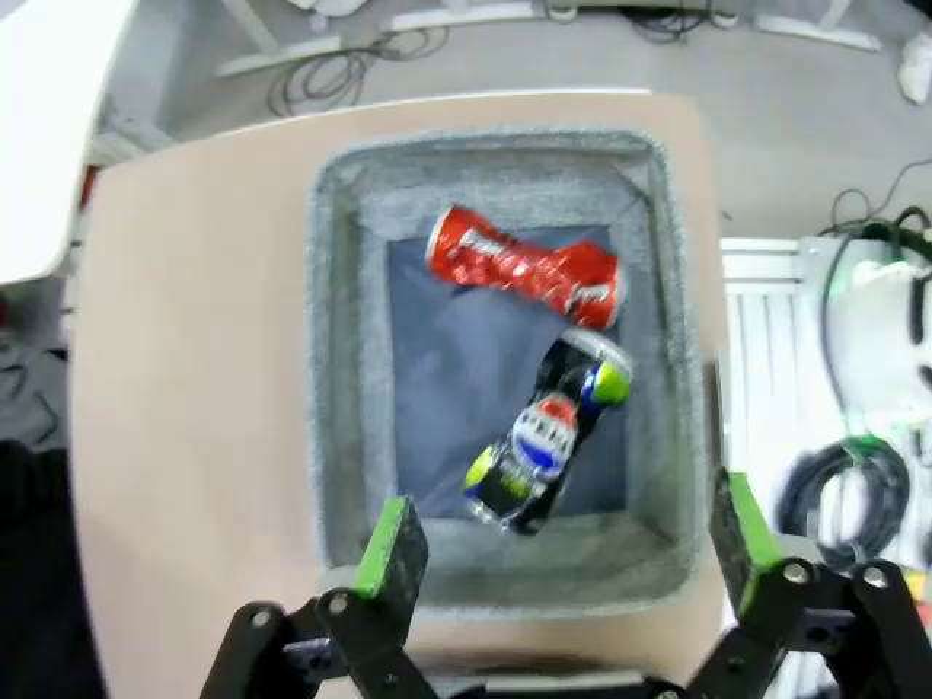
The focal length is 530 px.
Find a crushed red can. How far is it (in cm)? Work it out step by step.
Pixel: (577, 277)
Edges: (431, 232), (623, 296)
Apparent size = √((623 − 431)² + (296 − 232)²) = 202 px
Actual size ≈ 12.8 cm
Distance = focal length × actual size ÷ apparent size = 530 × 12.8 ÷ 202 = 33.6 cm
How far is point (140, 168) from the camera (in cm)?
43.8
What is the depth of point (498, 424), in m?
0.360
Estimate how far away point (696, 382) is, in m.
0.270
